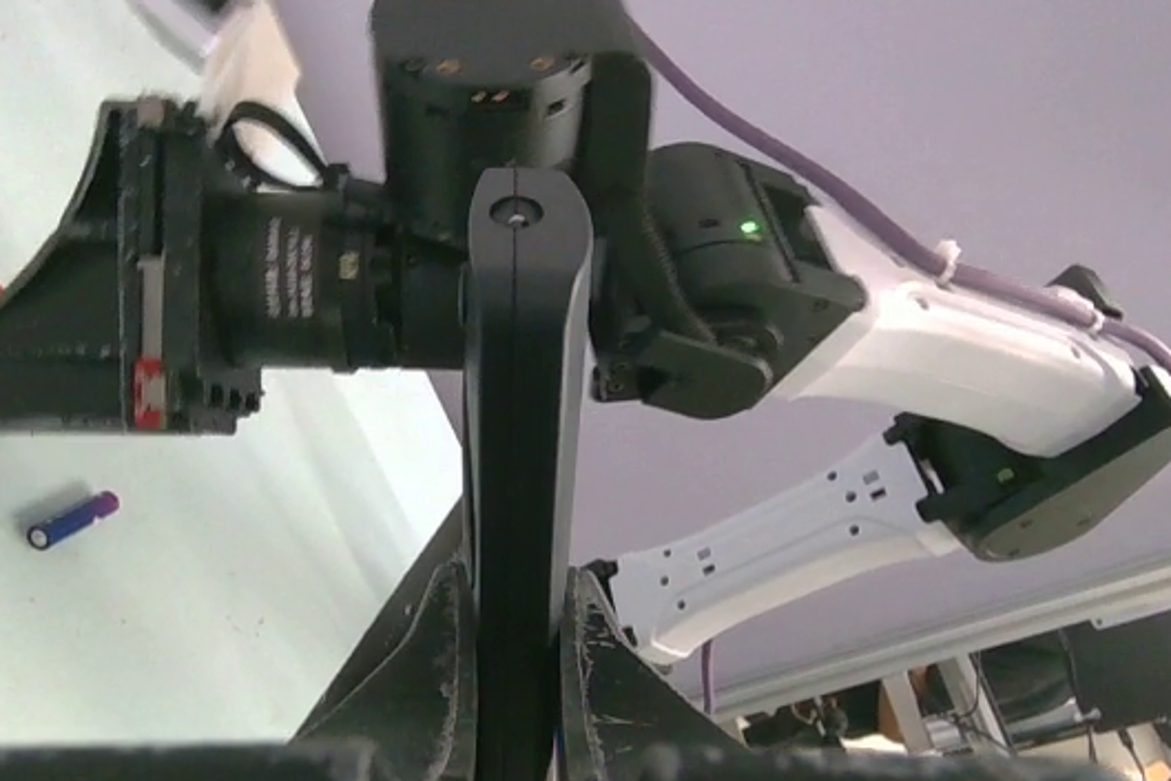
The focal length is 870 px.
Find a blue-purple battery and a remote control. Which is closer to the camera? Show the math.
Blue-purple battery: pixel (74, 516), depth ≈ 34.1 cm
Remote control: pixel (523, 425), depth ≈ 8.8 cm
Depths: 8.8 < 34.1
Closer to the camera: remote control
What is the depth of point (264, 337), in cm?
26.2
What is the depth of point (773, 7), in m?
0.702
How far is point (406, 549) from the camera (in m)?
0.626
